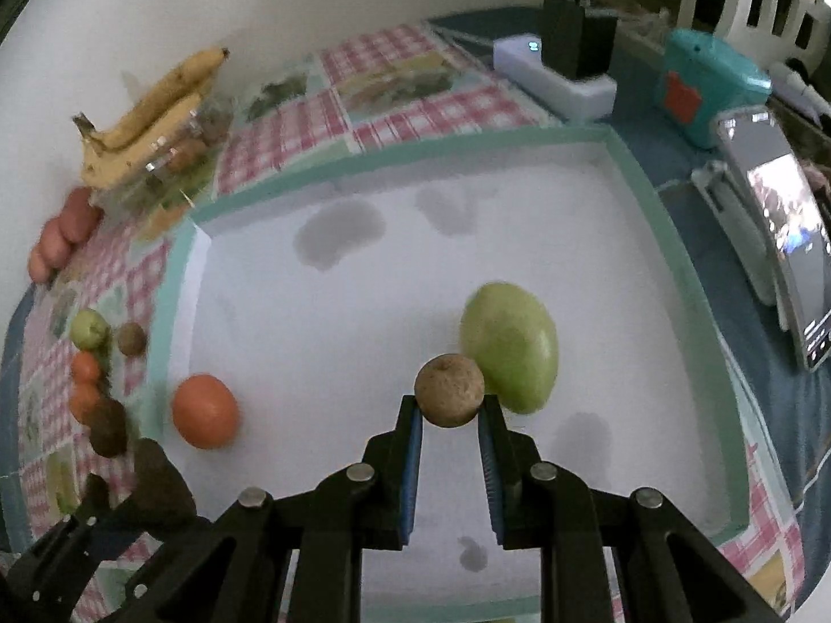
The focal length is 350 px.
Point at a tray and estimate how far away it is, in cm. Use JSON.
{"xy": [334, 324], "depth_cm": 17.7}
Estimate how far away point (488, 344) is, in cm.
13.2
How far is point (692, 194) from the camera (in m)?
0.188
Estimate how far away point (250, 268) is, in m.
0.199
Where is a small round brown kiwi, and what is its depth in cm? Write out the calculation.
Location: (449, 390)
Opposite edges: (436, 357), (464, 424)
Span in the image = sqrt((464 - 436)^2 + (424 - 357)^2) = 73 px
Physical span: about 2.4 cm
Depth = focal length * physical span / span in the image = 350 * 2.4 / 73 = 11.5 cm
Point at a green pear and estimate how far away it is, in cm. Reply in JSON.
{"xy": [514, 347], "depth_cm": 12.8}
